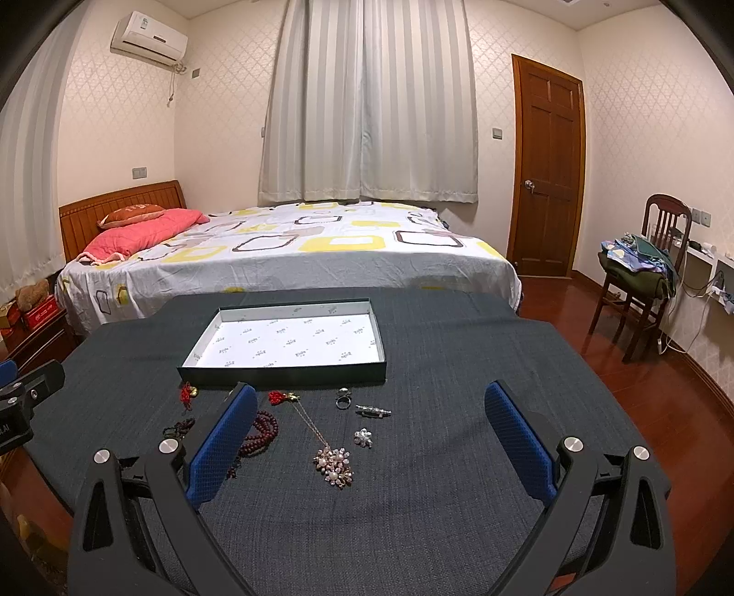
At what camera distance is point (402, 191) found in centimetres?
191.7

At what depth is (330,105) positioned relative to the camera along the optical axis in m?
1.642

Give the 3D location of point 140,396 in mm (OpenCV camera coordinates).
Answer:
(-377, 146, 327)

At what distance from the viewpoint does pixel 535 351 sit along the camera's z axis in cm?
44.5

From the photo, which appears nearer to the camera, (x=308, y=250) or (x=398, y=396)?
(x=398, y=396)

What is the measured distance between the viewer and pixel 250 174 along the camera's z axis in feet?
6.327

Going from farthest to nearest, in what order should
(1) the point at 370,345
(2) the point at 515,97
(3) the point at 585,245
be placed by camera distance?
(3) the point at 585,245 → (2) the point at 515,97 → (1) the point at 370,345

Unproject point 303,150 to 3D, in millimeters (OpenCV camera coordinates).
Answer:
(-493, -1152, 1787)

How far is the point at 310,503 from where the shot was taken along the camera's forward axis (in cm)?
22.6

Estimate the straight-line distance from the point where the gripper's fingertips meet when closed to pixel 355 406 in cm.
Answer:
24.2

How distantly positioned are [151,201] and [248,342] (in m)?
2.026

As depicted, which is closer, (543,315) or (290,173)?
(543,315)

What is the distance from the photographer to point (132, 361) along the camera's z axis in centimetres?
39.9

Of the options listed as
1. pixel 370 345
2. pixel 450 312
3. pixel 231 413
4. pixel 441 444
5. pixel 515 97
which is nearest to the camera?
pixel 231 413

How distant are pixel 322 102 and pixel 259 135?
568mm

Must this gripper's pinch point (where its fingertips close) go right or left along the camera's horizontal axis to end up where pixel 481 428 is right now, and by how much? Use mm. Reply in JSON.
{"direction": "right", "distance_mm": 136}

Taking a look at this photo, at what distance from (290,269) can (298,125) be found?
1607 mm

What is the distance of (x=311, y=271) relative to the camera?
2.479 ft

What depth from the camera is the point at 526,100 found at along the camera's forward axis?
159.0 centimetres

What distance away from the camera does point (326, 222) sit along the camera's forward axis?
4.040ft

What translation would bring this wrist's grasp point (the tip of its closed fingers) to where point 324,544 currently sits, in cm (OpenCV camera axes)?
(-4.4, 17.9, 5.6)

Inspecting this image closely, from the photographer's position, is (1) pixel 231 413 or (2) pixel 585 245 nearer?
(1) pixel 231 413

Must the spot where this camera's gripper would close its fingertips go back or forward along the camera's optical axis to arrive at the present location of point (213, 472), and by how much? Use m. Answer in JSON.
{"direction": "back", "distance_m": 0.063}

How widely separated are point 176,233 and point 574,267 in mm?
3307

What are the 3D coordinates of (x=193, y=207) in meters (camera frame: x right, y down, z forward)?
(-1.565, -0.880, 2.010)

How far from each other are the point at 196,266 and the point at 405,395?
76.2cm

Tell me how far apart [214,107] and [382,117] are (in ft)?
4.698
